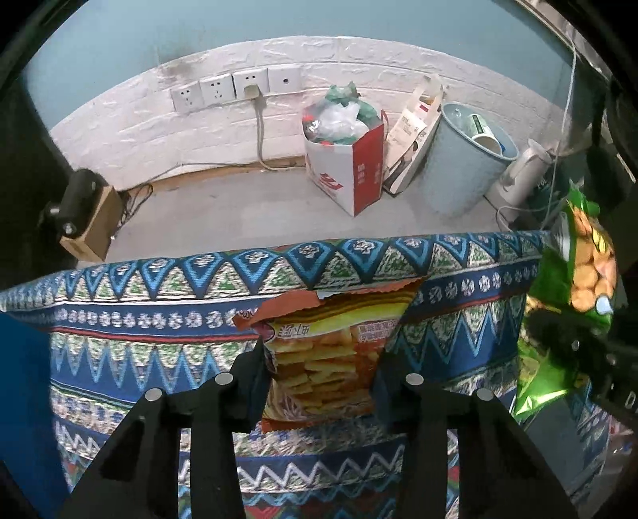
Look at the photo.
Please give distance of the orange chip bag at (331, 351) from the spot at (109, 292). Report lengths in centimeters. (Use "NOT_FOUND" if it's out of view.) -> about 17.2 cm
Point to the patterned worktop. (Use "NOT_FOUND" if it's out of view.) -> (160, 303)
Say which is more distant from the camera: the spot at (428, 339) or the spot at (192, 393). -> the spot at (428, 339)
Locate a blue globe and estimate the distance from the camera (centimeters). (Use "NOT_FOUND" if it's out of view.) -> NOT_FOUND
